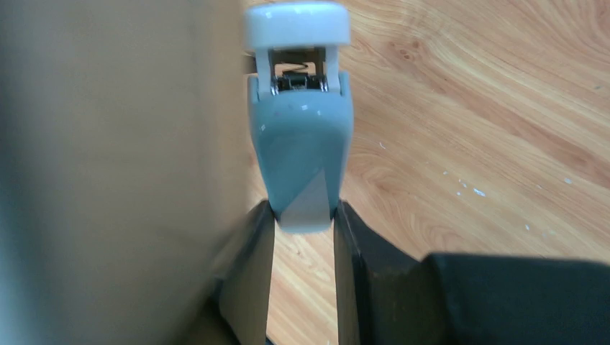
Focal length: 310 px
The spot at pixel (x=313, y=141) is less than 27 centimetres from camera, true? Yes
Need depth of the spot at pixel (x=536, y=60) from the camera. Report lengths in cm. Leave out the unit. 21.7
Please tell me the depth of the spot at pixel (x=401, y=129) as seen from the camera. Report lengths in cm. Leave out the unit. 24.8
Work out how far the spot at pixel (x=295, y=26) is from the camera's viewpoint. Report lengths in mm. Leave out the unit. 101
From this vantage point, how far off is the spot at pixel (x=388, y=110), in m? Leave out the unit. 0.253
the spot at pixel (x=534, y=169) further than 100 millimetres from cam Yes
